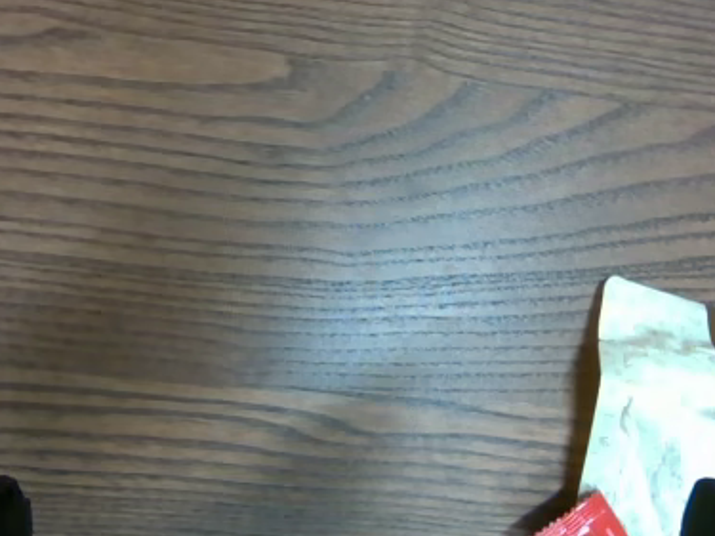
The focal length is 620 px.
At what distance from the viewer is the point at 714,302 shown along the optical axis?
243mm

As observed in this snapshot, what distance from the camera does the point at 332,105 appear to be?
9.14 inches

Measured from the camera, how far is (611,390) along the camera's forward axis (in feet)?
0.714

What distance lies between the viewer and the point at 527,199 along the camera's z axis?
0.780 feet

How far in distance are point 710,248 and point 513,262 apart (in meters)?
0.081

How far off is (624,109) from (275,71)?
5.37 inches

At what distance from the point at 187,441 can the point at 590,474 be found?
143 millimetres

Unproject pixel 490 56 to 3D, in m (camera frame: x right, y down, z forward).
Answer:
(0.051, -0.081, 0.242)

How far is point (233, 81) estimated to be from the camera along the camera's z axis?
0.229 meters

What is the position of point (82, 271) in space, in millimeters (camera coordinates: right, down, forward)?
(-96, 1, 215)

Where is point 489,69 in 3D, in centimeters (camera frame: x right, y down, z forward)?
(5.0, -7.6, 24.1)

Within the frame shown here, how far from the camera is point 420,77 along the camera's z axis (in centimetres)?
23.7

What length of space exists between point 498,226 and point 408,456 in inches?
3.62

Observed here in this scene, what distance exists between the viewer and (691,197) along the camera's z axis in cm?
24.6

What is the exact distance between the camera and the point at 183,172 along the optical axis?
223mm

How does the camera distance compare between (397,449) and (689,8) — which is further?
(689,8)

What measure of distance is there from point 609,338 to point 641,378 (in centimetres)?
1.9

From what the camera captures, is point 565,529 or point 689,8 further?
point 689,8

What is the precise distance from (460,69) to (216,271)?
12.0 cm

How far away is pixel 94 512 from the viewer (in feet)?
0.680
